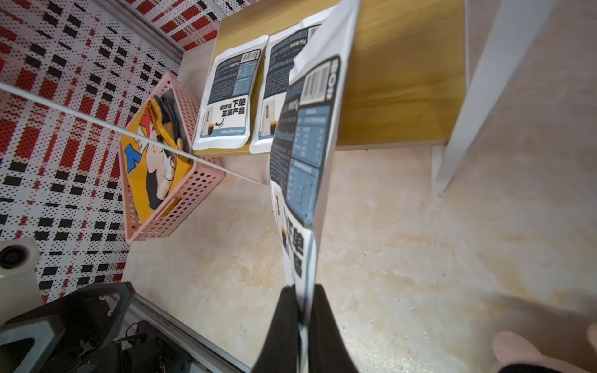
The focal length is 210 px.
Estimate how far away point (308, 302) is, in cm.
7.7
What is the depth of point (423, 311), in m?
0.25
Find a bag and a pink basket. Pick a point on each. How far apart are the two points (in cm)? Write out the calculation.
Bag: pixel (222, 126), depth ≈ 23.9 cm
Pink basket: pixel (202, 179), depth ≈ 44.4 cm
Gap in the image plane ≈ 13.1 cm
Depth gap = 44.4 - 23.9 = 20.5 cm
Straight-line distance = √(gap in the image plane² + depth gap²) = √(13.1² + 20.5²) = 24.3 cm
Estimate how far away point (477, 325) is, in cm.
22.7
